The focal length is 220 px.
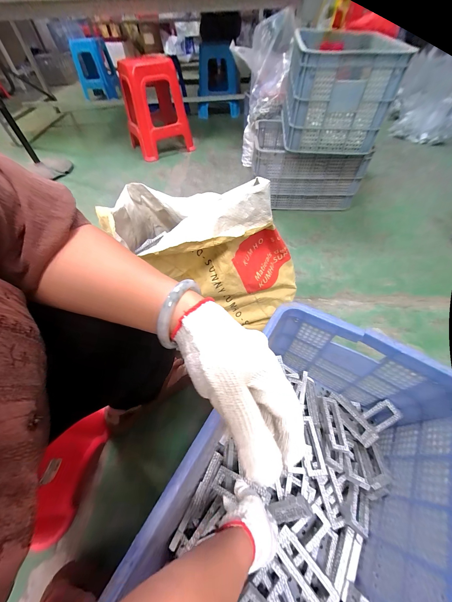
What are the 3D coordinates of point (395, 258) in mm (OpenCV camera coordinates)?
(715, -179, 923)

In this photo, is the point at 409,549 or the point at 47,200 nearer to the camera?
the point at 47,200

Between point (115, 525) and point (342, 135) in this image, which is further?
point (342, 135)

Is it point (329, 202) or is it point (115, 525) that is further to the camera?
point (329, 202)

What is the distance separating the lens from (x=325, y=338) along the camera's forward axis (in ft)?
1.551

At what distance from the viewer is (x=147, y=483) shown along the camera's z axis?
49.4 centimetres

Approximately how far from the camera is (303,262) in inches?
36.44

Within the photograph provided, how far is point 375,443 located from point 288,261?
0.467m

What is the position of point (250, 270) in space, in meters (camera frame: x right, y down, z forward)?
(0.054, -0.067, 0.483)

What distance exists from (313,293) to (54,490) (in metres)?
0.883

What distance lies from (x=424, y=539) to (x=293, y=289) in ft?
1.619

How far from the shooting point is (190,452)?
0.311 meters

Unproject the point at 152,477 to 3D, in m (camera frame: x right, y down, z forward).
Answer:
(-0.169, 0.404, 0.501)

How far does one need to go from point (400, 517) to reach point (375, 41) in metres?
1.489

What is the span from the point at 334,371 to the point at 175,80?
159.1cm

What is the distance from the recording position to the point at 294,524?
0.435 metres

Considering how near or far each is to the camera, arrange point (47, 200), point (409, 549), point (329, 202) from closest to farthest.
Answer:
point (47, 200)
point (409, 549)
point (329, 202)

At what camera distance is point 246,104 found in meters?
1.336

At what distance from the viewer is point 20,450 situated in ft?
0.460

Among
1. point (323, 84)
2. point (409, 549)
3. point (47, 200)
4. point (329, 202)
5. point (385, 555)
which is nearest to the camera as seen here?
point (47, 200)

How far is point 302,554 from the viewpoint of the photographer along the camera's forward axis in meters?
0.403

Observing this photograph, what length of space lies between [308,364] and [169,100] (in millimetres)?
1769

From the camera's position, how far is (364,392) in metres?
0.540
